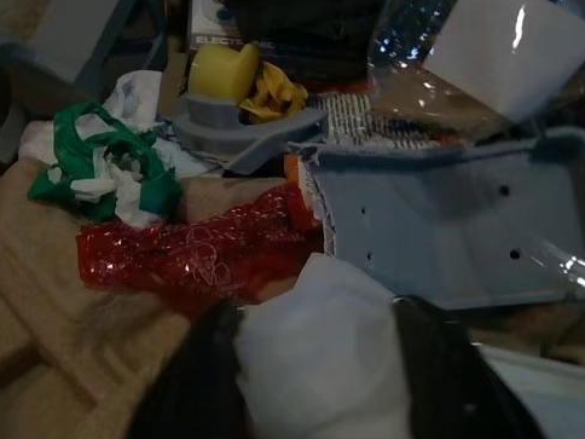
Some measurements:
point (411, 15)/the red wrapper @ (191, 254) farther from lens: point (411, 15)
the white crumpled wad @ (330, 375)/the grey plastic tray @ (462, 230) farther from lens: grey plastic tray
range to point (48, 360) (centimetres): 13.5
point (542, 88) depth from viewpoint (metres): 0.122
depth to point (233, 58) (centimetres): 18.5
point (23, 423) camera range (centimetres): 13.7
